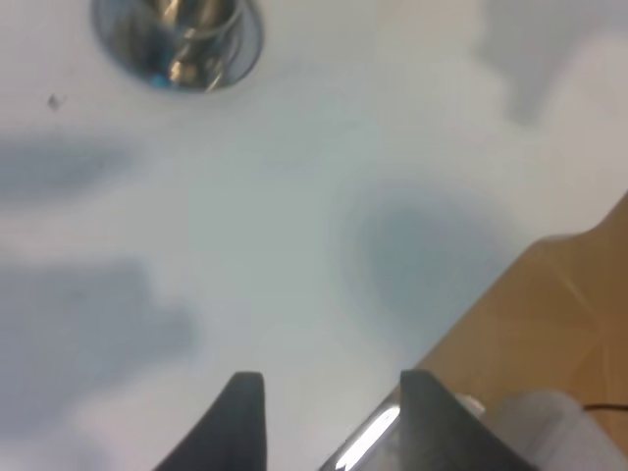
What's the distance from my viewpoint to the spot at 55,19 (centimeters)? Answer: approximately 32.2 centimeters
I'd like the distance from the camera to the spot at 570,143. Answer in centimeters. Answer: approximately 43.4 centimeters
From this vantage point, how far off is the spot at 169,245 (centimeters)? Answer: approximately 31.0 centimeters
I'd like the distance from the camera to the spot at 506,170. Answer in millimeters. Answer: approximately 409 millimeters
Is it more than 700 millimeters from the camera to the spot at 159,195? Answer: nope
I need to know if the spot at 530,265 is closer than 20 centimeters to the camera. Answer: nope
